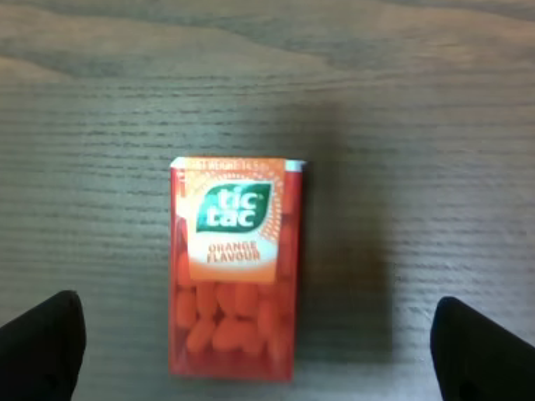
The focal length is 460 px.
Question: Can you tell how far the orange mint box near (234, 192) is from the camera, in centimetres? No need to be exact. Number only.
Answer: 13

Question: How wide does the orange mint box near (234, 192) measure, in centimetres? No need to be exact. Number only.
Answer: 4

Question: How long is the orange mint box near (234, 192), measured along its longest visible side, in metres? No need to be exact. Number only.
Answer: 0.06

